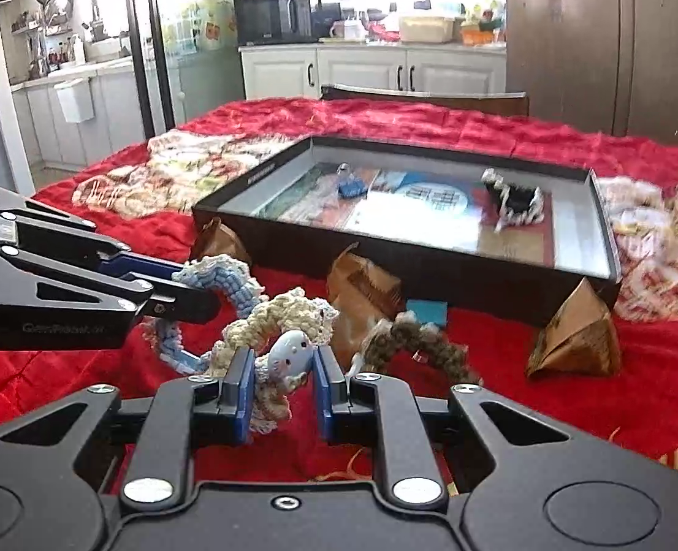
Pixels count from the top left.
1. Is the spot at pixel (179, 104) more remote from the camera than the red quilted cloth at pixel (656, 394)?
Yes.
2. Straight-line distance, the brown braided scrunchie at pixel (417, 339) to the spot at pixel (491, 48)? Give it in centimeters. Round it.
184
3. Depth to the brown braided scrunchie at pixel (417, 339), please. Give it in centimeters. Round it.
23
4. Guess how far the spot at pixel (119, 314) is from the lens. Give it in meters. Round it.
0.16
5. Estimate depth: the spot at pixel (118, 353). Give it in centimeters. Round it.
26
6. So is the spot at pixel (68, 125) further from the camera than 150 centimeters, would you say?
Yes.
